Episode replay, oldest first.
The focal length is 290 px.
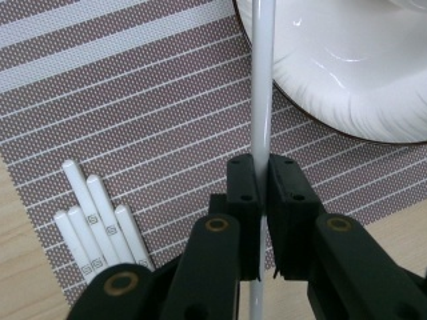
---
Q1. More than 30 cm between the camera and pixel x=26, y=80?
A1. no

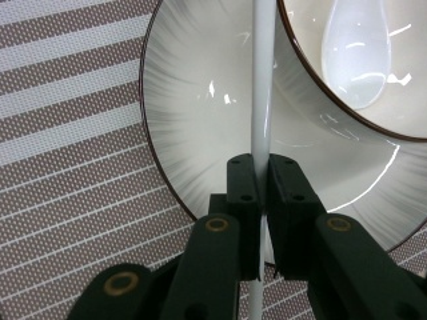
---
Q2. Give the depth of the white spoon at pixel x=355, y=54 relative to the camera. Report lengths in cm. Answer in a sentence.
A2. I'd say 14.2 cm.

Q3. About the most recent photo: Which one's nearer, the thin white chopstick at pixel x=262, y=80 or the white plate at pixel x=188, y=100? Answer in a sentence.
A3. The thin white chopstick is closer to the camera.

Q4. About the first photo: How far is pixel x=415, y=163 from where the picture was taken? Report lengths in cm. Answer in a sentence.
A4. It's 18.0 cm away.

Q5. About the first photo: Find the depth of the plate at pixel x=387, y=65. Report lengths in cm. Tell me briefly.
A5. 16.9 cm, roughly.

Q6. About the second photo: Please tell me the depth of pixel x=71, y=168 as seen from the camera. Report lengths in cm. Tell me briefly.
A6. Around 15.9 cm.

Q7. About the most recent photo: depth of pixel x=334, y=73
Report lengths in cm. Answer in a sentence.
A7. Its depth is about 14.3 cm.

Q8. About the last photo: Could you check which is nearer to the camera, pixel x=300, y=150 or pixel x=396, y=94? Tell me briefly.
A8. Should be pixel x=396, y=94.

